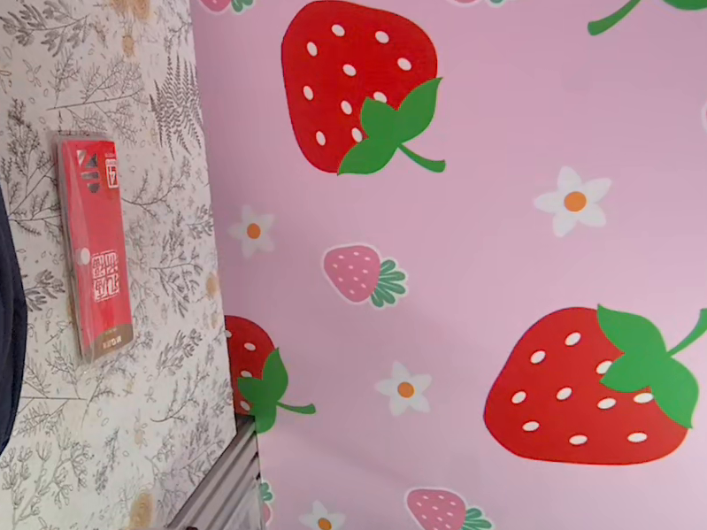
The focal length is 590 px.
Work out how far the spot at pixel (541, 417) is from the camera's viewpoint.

73.3 cm

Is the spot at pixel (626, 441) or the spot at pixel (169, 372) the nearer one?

the spot at pixel (169, 372)

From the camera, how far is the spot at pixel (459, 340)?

73.2 cm

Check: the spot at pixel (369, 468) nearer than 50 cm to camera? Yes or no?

no

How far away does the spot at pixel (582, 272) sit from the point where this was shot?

69.7 cm

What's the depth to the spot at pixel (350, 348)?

75.6 cm

